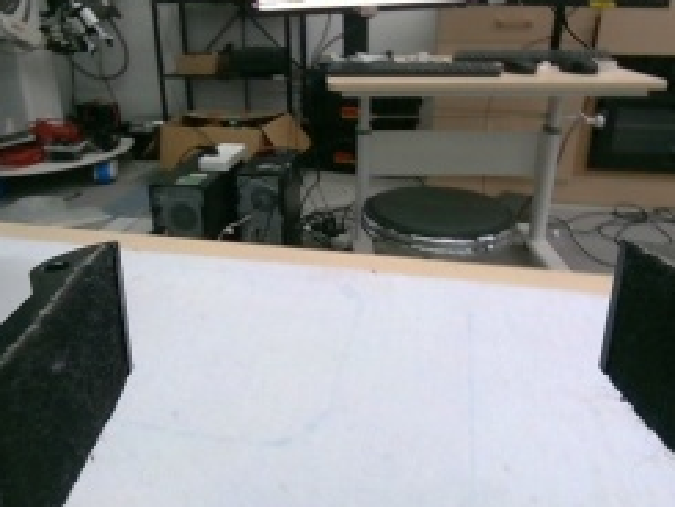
Prompt: Need to know the nearer one: the surface at (x=265, y=95) or the surface at (x=196, y=194).
Response: surface at (x=196, y=194)

Prompt: How far is the desk at (x=491, y=86) from the surface at (x=483, y=34), in feet? Number only.
Response: 3.8

Prompt: How far back from the lens is the desk at (x=491, y=86), in feet? Number only.
Response: 4.8

Prompt: Need depth of the surface at (x=384, y=89) from the camera. (in feet) Number only.
Response: 4.8

